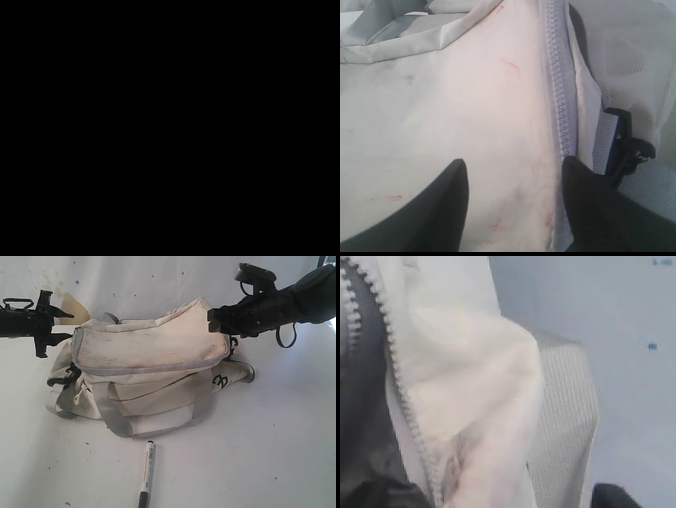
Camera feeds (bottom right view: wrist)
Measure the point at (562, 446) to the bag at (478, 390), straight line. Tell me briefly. roughly 6.1 cm
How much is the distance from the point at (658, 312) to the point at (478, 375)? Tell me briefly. Looks like 17.9 cm.
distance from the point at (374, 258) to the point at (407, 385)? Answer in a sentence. That's roughly 4.4 cm.
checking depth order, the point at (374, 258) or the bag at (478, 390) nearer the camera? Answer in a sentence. The closer one is the point at (374, 258).
